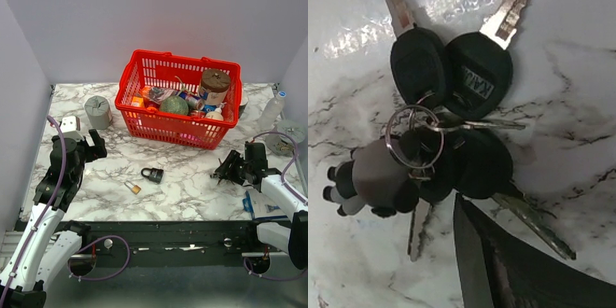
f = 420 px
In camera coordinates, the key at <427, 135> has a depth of 15.2 centimetres.
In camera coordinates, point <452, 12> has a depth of 14.7 centimetres.
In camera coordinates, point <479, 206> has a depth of 17.0 centimetres.
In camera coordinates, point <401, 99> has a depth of 16.5 centimetres.
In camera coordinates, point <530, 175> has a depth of 15.8 centimetres.
